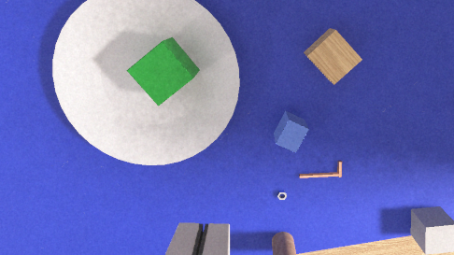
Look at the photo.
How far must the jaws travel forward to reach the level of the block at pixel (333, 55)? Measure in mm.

232

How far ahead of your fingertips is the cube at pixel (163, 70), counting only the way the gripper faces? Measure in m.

0.206

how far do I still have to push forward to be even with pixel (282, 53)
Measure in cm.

25.7

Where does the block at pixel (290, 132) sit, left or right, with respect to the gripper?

right

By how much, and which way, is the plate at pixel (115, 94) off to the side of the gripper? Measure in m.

0.134 left

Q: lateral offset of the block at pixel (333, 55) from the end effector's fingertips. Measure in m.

0.094 right

